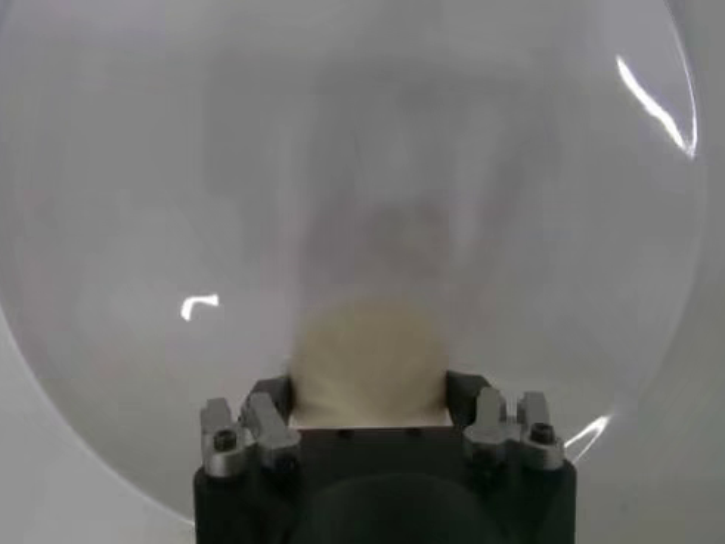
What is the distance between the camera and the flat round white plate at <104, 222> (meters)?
About 0.212 m.
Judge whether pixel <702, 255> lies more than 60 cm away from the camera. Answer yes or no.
No.
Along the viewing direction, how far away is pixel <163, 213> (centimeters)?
About 21.8 cm.
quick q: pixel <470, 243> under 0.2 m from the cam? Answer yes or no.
No.
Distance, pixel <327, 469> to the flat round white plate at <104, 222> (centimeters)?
About 14.7 cm.
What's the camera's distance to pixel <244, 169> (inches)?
About 8.8 in.
